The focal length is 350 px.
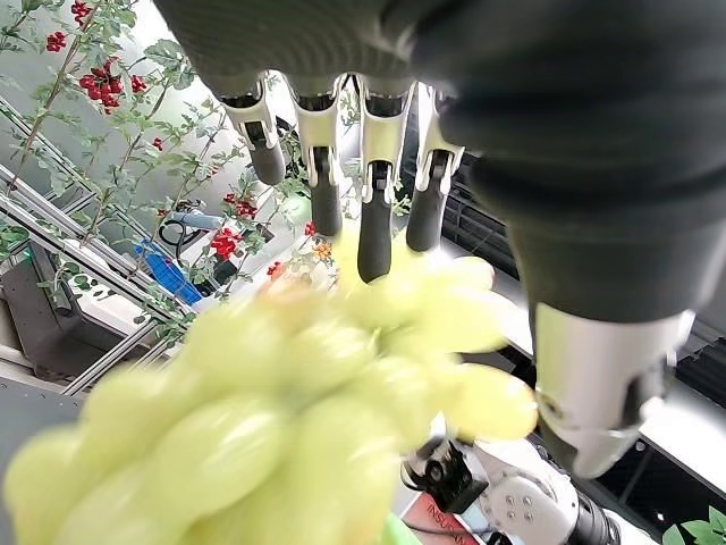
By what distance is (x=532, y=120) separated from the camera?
6.7cm

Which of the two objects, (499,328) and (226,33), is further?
(499,328)

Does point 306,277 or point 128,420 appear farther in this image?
point 306,277

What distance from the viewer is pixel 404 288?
0.127 m

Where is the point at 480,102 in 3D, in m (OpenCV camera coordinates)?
(0.022, -0.038, 0.070)

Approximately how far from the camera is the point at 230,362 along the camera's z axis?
9.0cm

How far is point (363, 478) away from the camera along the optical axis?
3.09 inches

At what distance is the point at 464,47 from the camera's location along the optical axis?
0.206 ft

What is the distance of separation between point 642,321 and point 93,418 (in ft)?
0.479

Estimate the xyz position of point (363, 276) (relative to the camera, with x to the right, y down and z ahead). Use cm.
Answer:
(-0.3, -0.7, 14.9)

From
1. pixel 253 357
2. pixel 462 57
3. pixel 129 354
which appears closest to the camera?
pixel 462 57

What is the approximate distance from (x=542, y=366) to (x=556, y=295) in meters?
0.035

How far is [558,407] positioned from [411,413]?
0.224 feet

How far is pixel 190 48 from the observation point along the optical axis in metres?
0.086

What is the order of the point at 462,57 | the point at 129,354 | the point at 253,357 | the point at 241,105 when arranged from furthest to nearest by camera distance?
the point at 129,354 → the point at 241,105 → the point at 253,357 → the point at 462,57

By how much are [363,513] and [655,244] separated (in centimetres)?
8.8

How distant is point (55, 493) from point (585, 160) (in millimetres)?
140

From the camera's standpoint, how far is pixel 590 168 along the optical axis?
0.070 meters

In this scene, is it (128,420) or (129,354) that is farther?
(129,354)

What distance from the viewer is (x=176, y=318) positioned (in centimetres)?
105.0

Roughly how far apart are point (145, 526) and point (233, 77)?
0.356ft

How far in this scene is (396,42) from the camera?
0.240ft

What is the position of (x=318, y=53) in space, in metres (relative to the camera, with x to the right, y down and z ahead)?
(-0.012, -0.055, 0.082)
